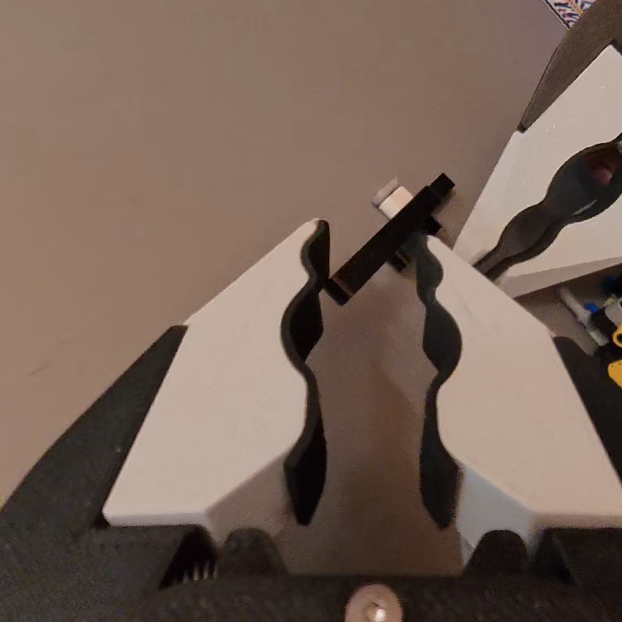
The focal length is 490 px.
Prompt: what depth is the black beam assembly located at (386, 248) at
Response: 164 mm

Prompt: Distance of the grey table located at (52, 14) from the lens?
Response: 177 mm

Prompt: camera-to-point (307, 22) minus camera-to-point (517, 502)?
Response: 156 mm

Prompt: Please report the distance between the lens and point (356, 516).
Response: 151 mm

